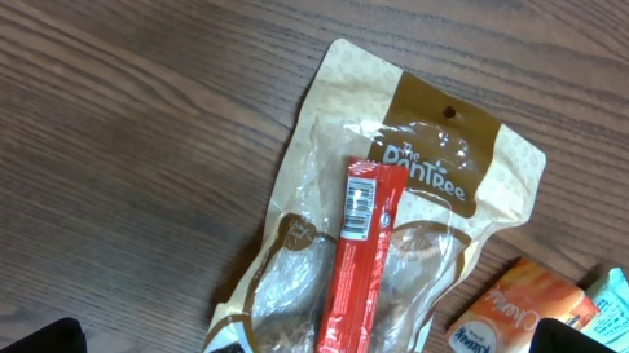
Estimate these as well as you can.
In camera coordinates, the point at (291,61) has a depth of 0.237 m.
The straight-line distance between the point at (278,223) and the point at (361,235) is 0.050 m.
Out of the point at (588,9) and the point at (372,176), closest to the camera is the point at (372,176).
